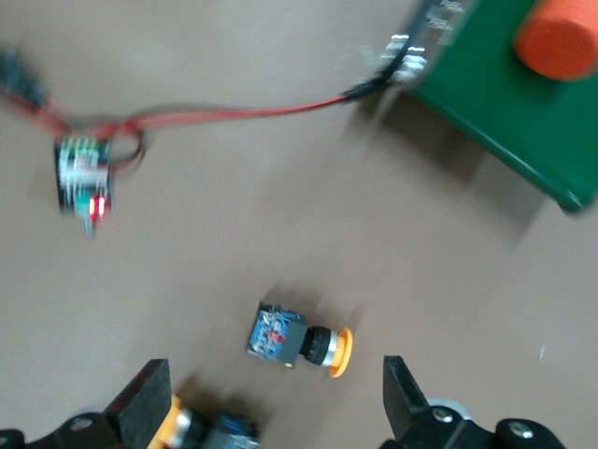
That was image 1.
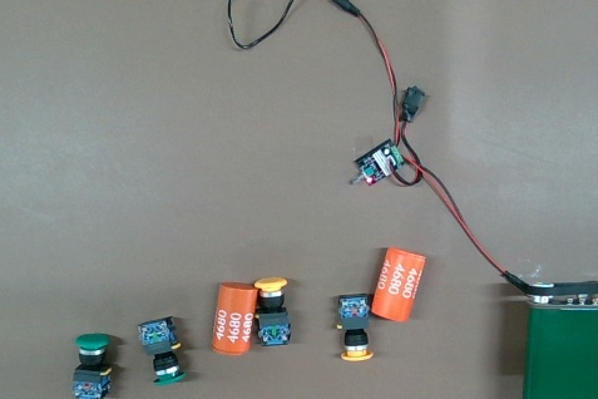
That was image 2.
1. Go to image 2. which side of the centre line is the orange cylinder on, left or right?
right
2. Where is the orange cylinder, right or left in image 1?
right
